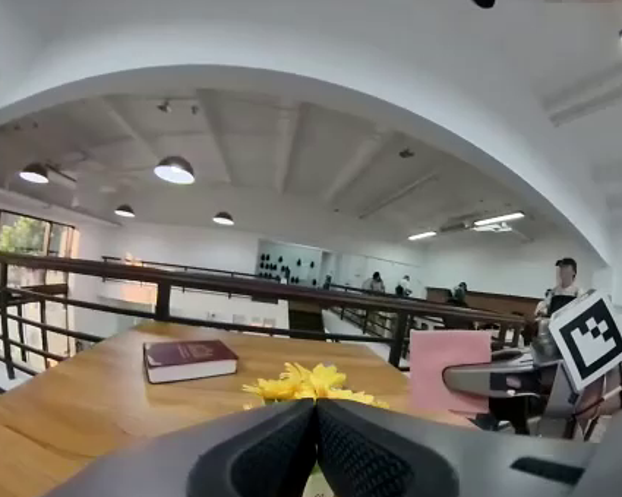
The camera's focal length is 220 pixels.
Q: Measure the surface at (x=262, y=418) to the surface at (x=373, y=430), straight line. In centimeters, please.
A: 4.5
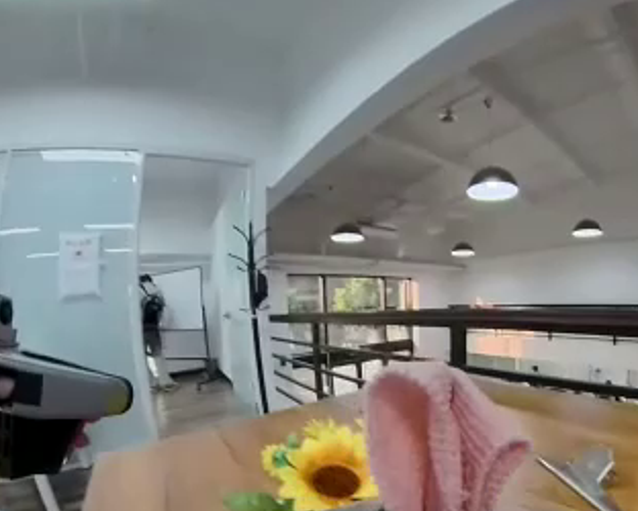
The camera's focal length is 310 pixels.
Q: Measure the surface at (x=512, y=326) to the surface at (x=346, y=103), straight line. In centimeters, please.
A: 164.2
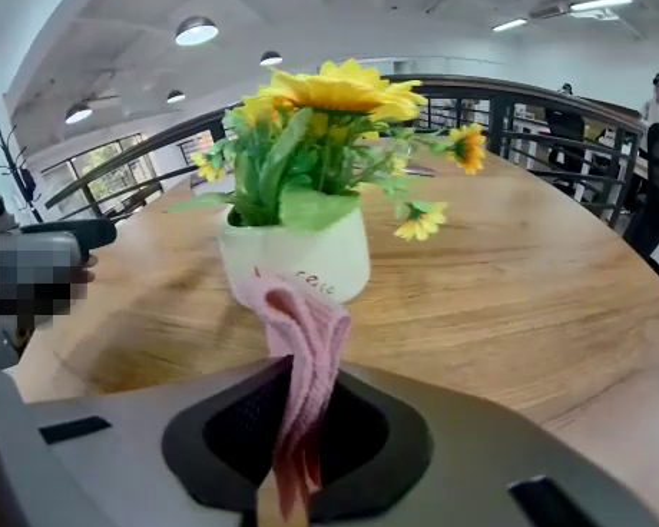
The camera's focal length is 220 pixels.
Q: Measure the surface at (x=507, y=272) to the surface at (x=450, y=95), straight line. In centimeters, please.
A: 90.0
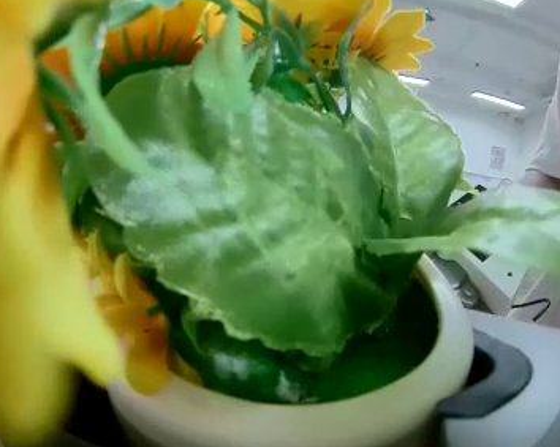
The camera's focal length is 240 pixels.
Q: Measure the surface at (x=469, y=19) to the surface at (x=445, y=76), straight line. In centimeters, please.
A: 121.7
